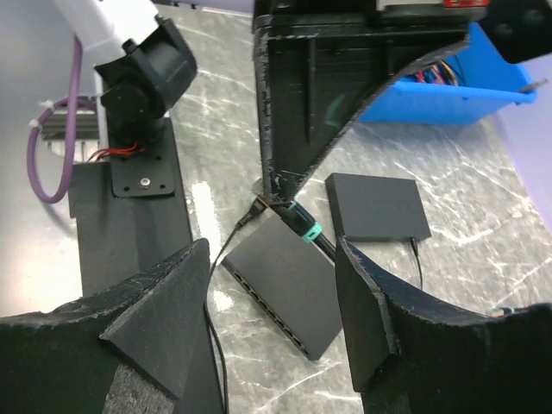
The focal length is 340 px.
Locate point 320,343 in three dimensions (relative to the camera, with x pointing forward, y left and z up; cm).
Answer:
(39.2, -4.4, -16.1)

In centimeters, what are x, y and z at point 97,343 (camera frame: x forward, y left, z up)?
(6.1, 3.4, -2.5)

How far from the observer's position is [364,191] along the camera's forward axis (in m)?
0.51

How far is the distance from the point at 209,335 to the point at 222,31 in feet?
1.56

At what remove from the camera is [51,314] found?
69mm

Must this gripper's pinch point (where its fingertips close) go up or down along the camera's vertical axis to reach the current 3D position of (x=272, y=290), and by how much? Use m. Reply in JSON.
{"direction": "down", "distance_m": 0.081}

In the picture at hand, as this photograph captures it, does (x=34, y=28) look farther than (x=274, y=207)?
Yes

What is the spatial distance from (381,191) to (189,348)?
446 mm

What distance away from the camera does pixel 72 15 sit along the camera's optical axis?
0.28m

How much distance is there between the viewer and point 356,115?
0.560ft

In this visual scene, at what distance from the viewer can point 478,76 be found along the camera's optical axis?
0.71 m

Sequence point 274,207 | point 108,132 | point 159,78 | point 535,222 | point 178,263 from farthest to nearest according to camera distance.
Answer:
point 535,222 > point 108,132 > point 159,78 > point 274,207 > point 178,263

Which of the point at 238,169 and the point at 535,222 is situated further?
the point at 535,222

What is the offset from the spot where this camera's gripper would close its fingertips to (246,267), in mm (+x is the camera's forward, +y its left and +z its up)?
(247, 37, -55)

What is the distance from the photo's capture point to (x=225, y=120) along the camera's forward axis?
496mm

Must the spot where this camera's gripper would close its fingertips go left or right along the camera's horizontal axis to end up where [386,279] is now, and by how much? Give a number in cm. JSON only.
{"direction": "right", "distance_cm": 3.5}

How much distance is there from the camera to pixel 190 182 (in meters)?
0.44

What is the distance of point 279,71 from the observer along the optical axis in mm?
158

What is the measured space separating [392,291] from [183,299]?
0.215ft

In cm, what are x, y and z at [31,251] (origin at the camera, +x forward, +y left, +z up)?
(33.9, 25.4, -4.7)

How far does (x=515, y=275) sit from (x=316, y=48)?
62.5 cm

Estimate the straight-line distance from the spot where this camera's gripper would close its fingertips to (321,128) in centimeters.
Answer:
6.5

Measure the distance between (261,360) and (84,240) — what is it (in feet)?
0.77

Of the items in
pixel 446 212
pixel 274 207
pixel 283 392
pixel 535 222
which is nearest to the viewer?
pixel 274 207

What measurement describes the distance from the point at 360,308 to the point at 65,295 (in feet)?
1.12

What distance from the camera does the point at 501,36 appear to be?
18.2 cm
